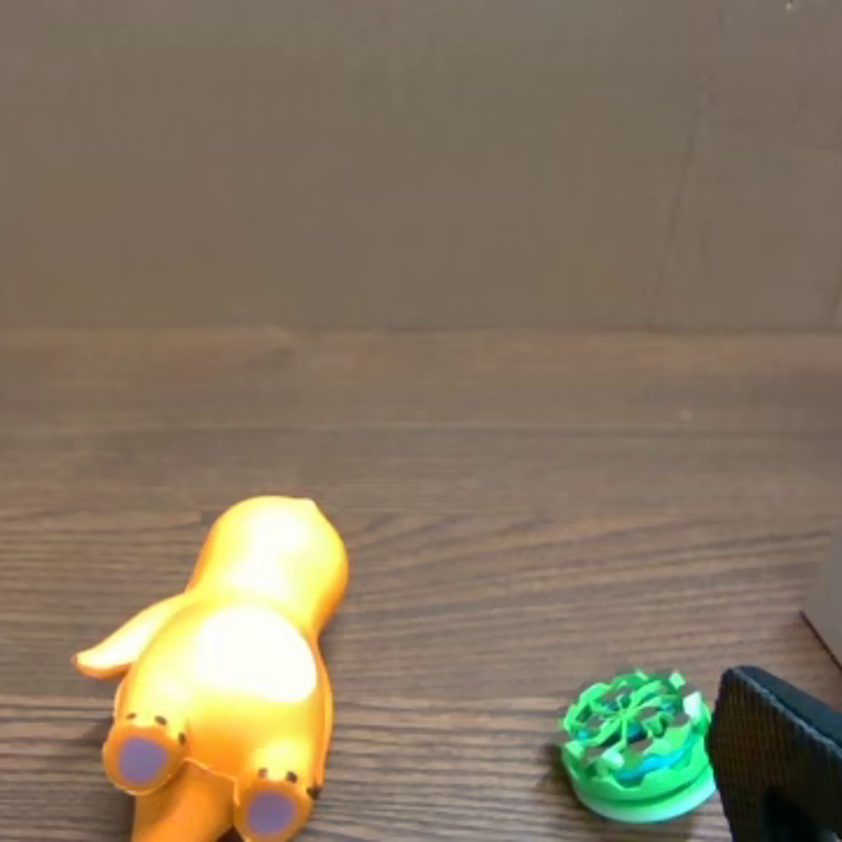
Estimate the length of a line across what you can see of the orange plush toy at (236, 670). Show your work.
Actual span ≈ 8.0 cm
Edges: (80, 670), (323, 670)
Span in pixels = 323 − 80 = 243 px
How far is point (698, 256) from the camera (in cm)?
57.7
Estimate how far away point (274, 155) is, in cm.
54.2
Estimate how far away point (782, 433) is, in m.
0.471
